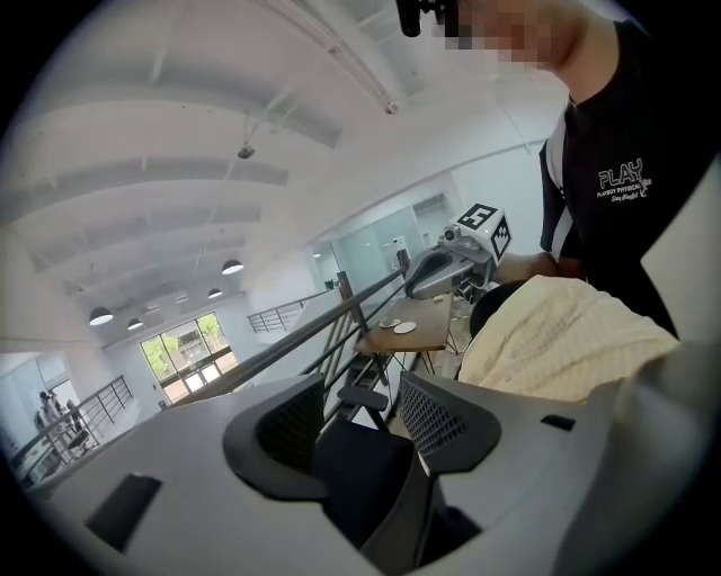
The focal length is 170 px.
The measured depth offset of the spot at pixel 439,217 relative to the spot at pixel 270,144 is 1.83 m.
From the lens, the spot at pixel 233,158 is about 2.08 m away.
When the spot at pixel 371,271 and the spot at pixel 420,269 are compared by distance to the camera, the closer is the spot at pixel 420,269.
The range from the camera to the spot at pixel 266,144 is 2.17 m.
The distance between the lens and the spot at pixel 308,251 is 4.46 m.
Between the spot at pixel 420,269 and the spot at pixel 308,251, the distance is 4.56 m.
